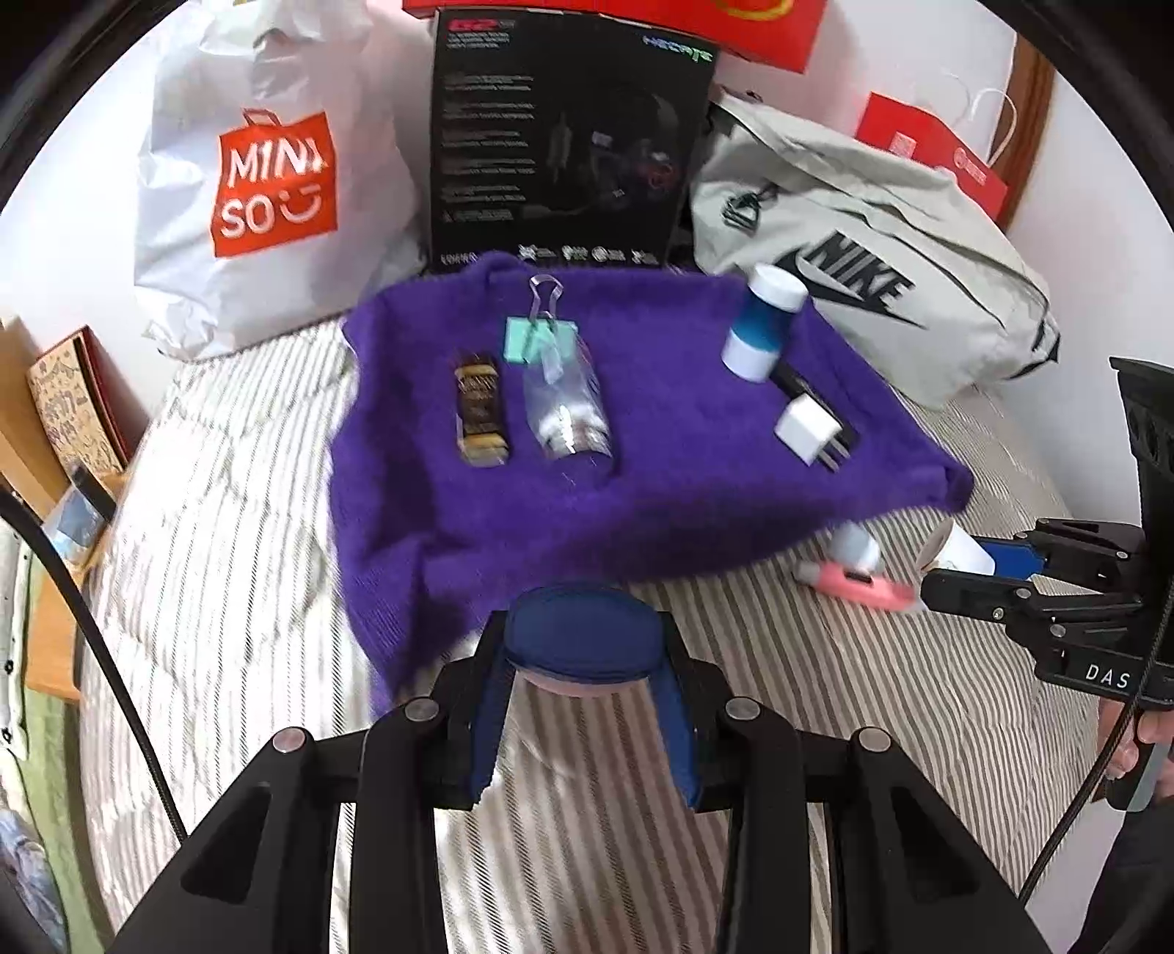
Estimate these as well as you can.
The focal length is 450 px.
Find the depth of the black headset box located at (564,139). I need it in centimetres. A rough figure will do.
about 25 centimetres
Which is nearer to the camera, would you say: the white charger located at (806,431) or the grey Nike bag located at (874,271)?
the white charger
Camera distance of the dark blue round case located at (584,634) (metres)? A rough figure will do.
about 0.09 metres
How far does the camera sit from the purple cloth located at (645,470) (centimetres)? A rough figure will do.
about 22 centimetres
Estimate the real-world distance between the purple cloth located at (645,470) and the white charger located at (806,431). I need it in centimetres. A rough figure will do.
about 10 centimetres
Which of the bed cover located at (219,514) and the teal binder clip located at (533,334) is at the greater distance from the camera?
the teal binder clip
